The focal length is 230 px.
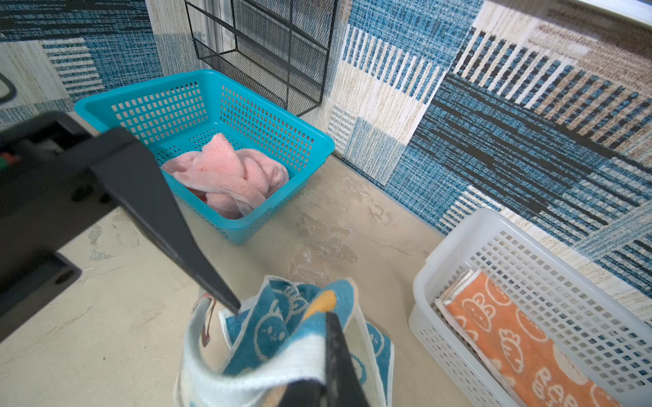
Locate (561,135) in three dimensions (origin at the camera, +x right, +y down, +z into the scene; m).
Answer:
(0.354, -0.090, 0.339)

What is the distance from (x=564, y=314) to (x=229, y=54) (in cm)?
90.6

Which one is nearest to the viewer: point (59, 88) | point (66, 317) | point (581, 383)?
point (66, 317)

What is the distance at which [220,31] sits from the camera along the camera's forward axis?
65.6 centimetres

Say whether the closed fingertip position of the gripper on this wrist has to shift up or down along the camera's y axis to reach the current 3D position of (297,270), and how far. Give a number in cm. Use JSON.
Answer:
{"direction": "down", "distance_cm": 5.5}

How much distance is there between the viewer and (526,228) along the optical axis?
42.0cm

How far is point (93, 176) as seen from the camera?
0.086 m

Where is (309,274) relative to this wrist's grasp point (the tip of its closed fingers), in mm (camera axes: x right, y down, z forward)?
(-20, 62, 276)

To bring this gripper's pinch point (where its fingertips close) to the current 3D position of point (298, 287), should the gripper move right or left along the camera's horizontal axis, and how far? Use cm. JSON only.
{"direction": "left", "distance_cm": 3.4}

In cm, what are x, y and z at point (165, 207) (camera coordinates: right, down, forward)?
(-6.4, 0.3, 9.4)

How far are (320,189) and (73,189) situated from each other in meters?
0.419

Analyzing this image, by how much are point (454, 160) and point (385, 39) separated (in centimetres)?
25.2

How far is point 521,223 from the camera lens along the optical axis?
1.381ft

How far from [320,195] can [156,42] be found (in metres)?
0.583

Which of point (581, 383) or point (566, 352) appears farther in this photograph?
point (566, 352)

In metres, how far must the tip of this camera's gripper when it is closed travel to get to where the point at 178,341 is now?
0.279

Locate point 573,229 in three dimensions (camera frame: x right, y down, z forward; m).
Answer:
(0.416, 0.044, 0.379)

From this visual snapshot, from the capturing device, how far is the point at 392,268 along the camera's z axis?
410 mm

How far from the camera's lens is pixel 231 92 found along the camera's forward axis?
19.79 inches

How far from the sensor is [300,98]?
1.866 ft

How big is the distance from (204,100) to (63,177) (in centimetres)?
51.4

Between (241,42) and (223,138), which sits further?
(241,42)

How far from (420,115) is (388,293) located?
1.045 ft

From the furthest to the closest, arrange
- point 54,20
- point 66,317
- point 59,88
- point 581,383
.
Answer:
point 59,88 → point 54,20 → point 581,383 → point 66,317

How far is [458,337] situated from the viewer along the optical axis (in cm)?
35.3

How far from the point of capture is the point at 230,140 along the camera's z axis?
53.2 centimetres

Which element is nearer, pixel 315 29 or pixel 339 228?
pixel 339 228
